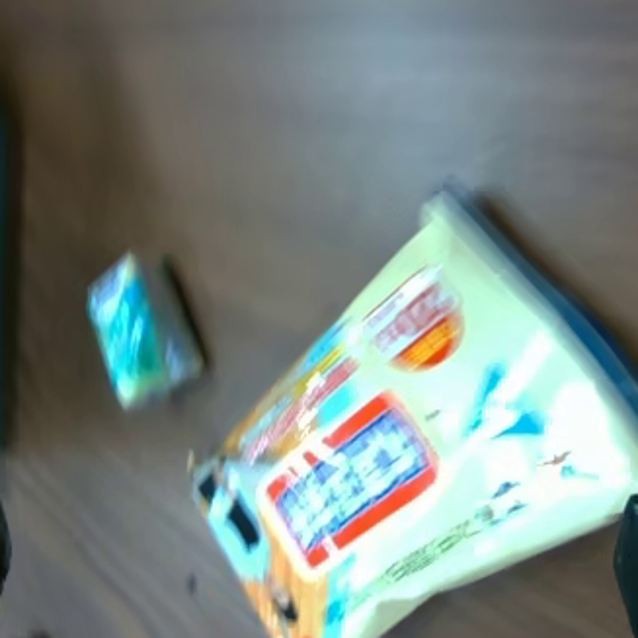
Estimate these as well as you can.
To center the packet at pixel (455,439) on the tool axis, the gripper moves 55 millimeters right and 83 millimeters down.
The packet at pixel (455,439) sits 163 millimeters from the gripper's fingertips.
